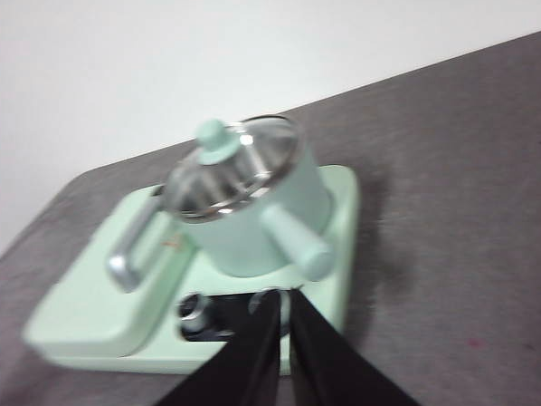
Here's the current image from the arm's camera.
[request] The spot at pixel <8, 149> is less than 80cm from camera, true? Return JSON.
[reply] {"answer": false}
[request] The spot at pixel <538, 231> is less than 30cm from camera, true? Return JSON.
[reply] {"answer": false}
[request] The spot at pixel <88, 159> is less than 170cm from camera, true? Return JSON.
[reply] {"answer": true}
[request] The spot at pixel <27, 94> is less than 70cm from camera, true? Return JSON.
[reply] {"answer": false}
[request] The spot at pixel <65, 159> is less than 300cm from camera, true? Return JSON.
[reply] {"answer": true}
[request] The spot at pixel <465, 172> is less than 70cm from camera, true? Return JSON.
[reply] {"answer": true}
